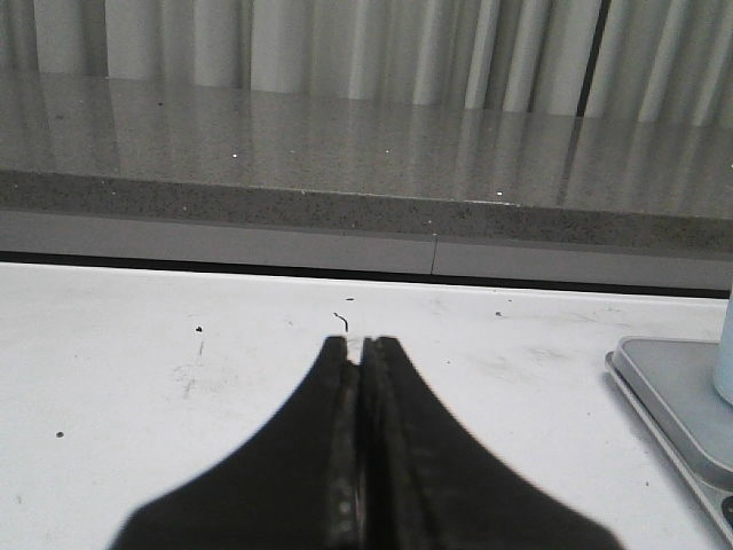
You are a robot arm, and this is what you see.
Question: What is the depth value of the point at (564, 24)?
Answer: Around 111.8cm.

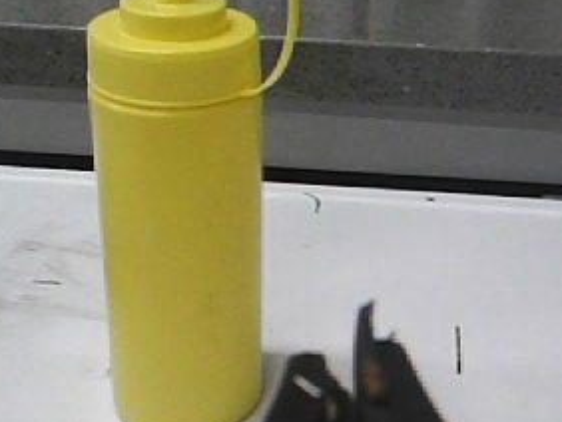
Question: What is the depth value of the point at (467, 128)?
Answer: Around 58.8cm.

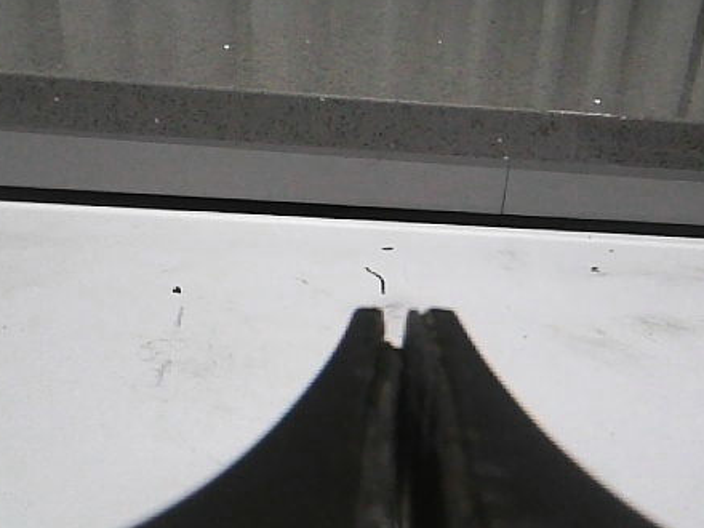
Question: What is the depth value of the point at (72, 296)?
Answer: Around 48.4cm.

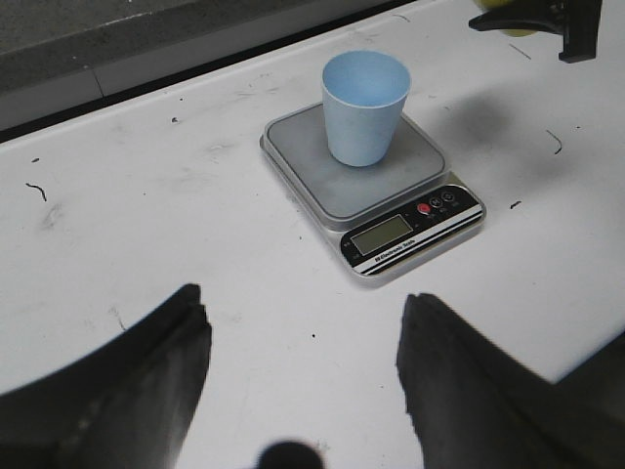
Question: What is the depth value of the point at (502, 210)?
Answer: Around 46.8cm.

